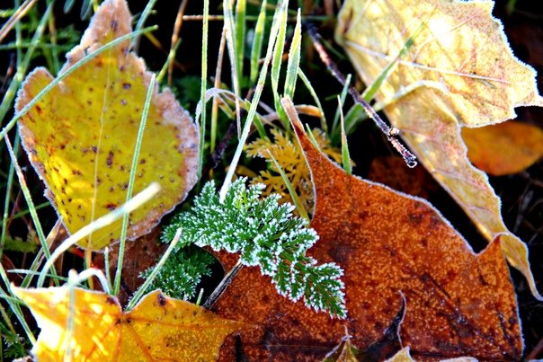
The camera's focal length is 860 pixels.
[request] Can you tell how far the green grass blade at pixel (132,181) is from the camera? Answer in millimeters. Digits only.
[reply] 196
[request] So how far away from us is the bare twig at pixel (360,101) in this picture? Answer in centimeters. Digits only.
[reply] 21.7
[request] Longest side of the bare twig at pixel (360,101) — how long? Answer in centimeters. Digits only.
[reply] 4.3
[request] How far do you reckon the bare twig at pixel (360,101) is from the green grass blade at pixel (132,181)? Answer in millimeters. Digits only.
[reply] 62
